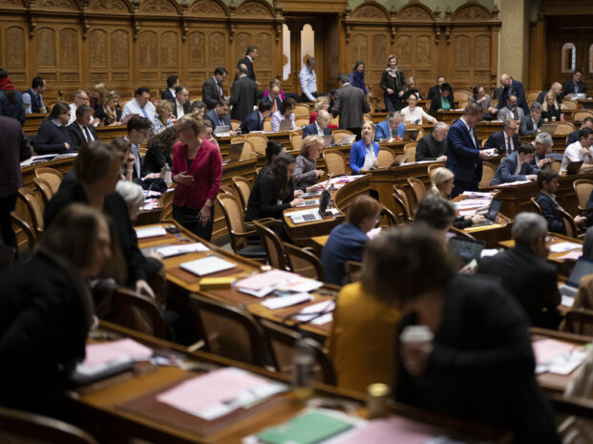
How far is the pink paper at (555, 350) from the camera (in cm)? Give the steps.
Edge pixels: (534, 355), (573, 345)
Actual span ≈ 19.2 cm
Apparent span = sqrt((573 - 534)^2 + (355 - 345)^2) = 40 px
Focal length ≈ 820 px
Distance = focal length * actual span / apparent span = 820 * 19.2 / 40 = 393.6 cm
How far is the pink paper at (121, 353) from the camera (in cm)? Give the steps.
Edge pixels: (85, 355), (151, 349)
Actual span ≈ 28.8 cm
Apparent span = sqrt((151 - 85)^2 + (355 - 349)^2) = 66 px
Distance = focal length * actual span / apparent span = 820 * 28.8 / 66 = 357.8 cm
